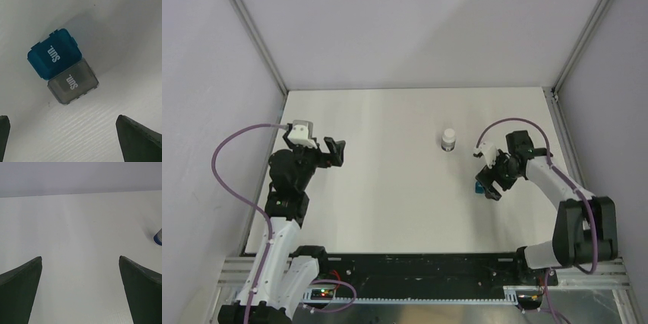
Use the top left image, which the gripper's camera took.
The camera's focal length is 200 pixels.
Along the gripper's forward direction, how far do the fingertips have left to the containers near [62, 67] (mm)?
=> 35mm
